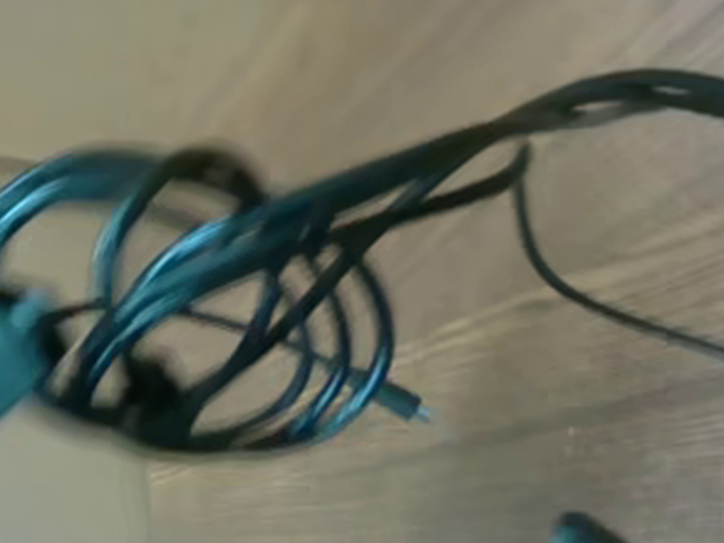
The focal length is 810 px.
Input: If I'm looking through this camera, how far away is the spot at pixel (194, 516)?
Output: Around 88.5 centimeters
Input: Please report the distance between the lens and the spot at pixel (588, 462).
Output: Around 44.7 centimeters
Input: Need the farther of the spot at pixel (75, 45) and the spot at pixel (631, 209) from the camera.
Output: The spot at pixel (75, 45)
